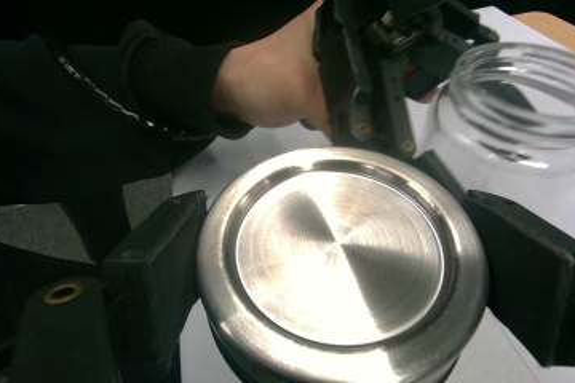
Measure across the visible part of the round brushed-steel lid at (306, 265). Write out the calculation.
True size: about 6.3 cm
Edge pixels: (198, 265), (486, 265)
Size in the image = 486 - 198 = 288 px
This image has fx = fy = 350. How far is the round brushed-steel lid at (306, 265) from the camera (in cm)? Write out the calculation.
Distance from the camera = focal length * true size / size in the image = 350 * 6.3 / 288 = 7.7 cm
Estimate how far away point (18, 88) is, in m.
0.240
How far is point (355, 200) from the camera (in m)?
0.085
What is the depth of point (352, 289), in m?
0.073
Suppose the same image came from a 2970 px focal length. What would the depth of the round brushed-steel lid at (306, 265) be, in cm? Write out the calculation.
Distance from the camera = focal length * true size / size in the image = 2970 * 6.3 / 288 = 65.0 cm
